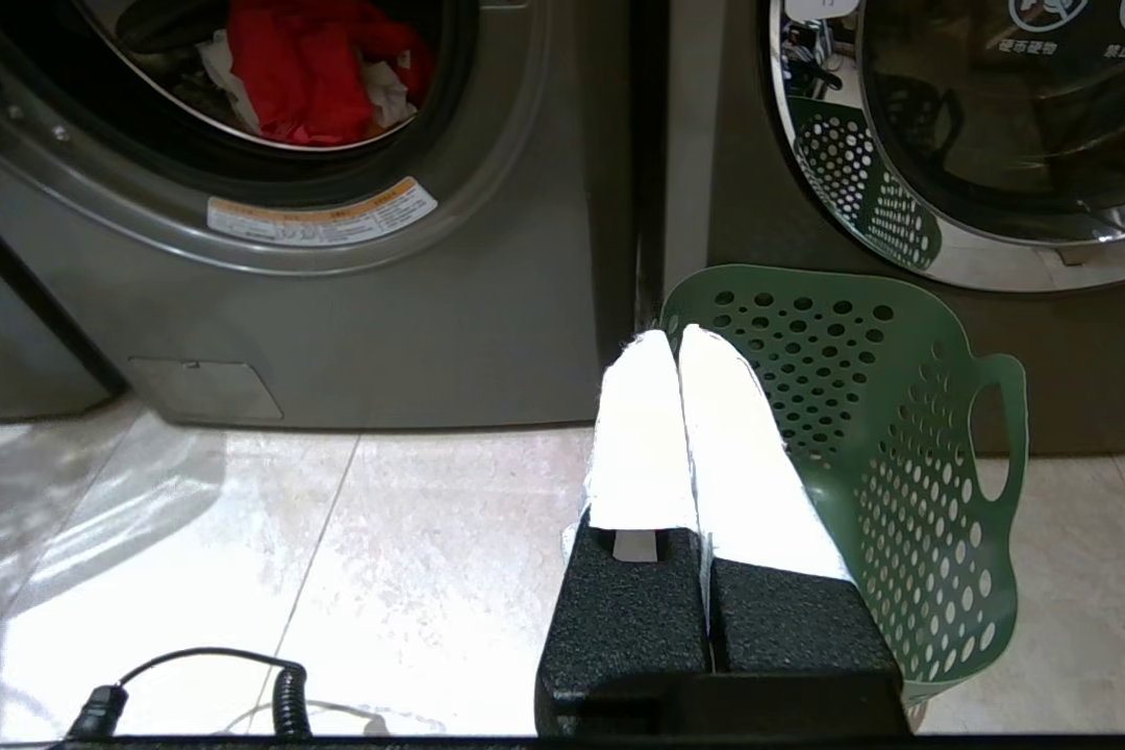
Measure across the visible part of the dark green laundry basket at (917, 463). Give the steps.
Actual size ≈ 35.1 cm
Endpoints: (793, 271), (1015, 614)
Size in the image = √((1015 - 793)² + (614 - 271)²) = 409 px
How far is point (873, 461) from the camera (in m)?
0.778
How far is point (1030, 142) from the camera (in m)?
0.561
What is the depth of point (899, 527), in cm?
69.0
